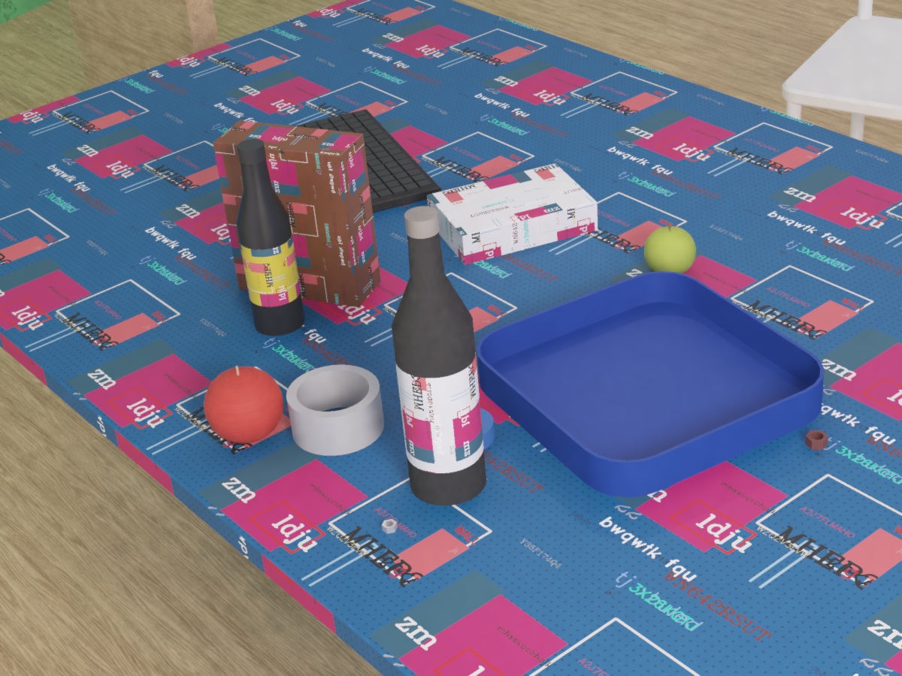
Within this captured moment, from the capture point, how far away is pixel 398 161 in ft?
6.924

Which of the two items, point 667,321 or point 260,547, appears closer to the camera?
point 260,547

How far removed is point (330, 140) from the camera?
1749 millimetres

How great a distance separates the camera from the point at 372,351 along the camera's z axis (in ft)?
5.687

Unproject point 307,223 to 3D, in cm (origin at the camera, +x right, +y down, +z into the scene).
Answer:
(-16.7, -13.4, 178.1)

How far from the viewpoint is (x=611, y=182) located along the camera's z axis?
204.4 centimetres

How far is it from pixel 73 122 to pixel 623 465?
126.0 cm

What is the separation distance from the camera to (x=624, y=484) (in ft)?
4.816

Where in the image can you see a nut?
(389, 526)

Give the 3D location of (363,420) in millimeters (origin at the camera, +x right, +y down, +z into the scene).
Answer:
(-90, 85, 1562)

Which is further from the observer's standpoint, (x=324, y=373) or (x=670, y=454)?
(x=324, y=373)

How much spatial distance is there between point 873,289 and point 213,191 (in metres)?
0.902

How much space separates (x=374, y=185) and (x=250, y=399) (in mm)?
572

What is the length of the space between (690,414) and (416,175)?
648 mm

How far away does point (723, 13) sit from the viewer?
4.464 metres

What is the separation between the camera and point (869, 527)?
141.0 centimetres

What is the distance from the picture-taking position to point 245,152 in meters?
1.671

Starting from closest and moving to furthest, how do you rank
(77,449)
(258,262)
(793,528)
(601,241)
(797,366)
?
(793,528) < (797,366) < (258,262) < (601,241) < (77,449)

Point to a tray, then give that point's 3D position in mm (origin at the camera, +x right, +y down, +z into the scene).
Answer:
[649,381], at (212, 47, 1633)
